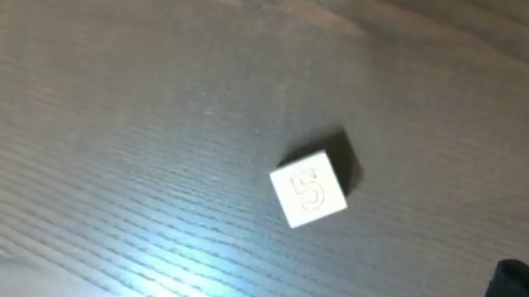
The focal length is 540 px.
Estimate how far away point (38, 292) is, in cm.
32.4
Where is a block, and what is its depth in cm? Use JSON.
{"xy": [307, 187], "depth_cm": 27.0}
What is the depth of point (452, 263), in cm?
28.3
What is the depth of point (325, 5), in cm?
30.4
